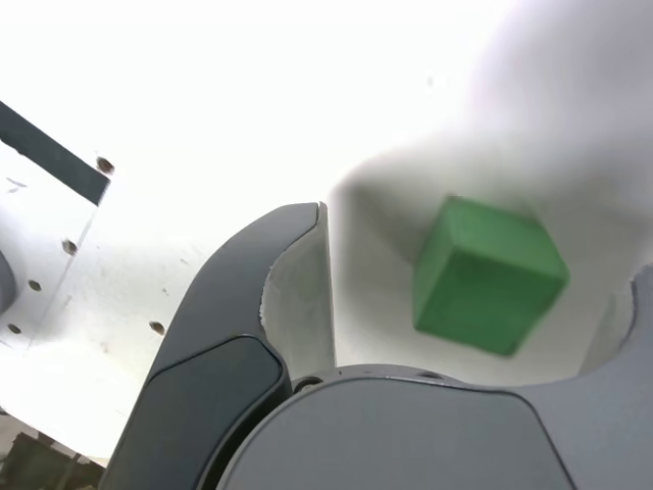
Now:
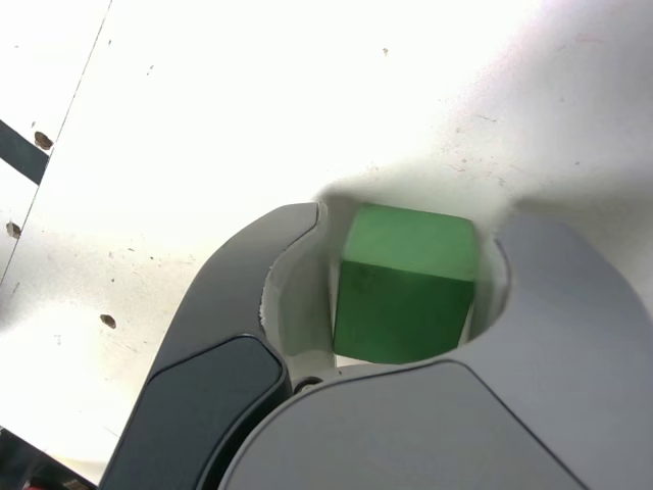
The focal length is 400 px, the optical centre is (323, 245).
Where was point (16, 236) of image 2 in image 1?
[72, 253]
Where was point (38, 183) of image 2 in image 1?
[97, 204]
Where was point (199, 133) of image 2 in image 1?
[256, 155]
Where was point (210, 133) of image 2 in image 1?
[267, 154]
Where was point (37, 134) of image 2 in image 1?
[99, 159]
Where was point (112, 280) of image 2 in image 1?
[164, 290]
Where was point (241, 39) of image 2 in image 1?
[300, 73]
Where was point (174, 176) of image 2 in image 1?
[231, 193]
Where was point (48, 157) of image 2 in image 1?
[109, 180]
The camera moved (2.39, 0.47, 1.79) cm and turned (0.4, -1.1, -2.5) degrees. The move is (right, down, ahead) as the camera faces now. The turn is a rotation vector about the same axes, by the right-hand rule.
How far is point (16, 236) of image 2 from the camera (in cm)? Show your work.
Match in image 1: (72, 253)
Lens distortion: small
Without the rotation = (72, 253) rotated by (-0.4, 1.1, 2.5) degrees = (82, 245)
Parallax in x = 82 − 16 = 66 px
Pixels from centre = 82 − 323 = -241 px
Depth = (focal length × move right − pixels from centre × move ahead) / parallax = (400 × 2.39 − (-241) × 1.79) / 66 = (956 − (-431.39)) / 66 = 1387.39 / 66 = 21.0 cm
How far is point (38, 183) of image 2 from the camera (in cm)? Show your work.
Match in image 1: (97, 204)
Lens distortion: small
Without the rotation = (97, 204) rotated by (-0.4, 1.1, 2.5) degrees = (109, 198)
Parallax in x = 109 − 38 = 71 px
Pixels from centre = 109 − 323 = -214 px
Depth = (focal length × move right − pixels from centre × move ahead) / parallax = (400 × 2.39 − (-214) × 1.79) / 71 = (956 − (-383.06)) / 71 = 1339.06 / 71 = 18.9 cm
